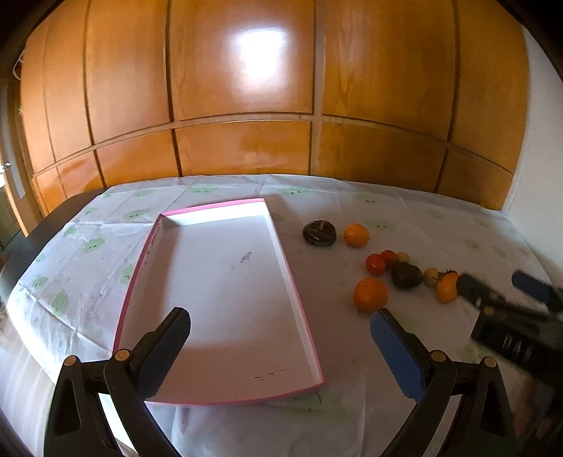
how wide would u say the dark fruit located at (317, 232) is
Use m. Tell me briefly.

Something like 0.048 metres.

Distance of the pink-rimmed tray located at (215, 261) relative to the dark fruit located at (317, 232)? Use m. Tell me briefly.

About 0.146 metres, straight-line.

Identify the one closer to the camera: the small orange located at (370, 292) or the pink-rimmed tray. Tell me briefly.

The small orange, it seems.

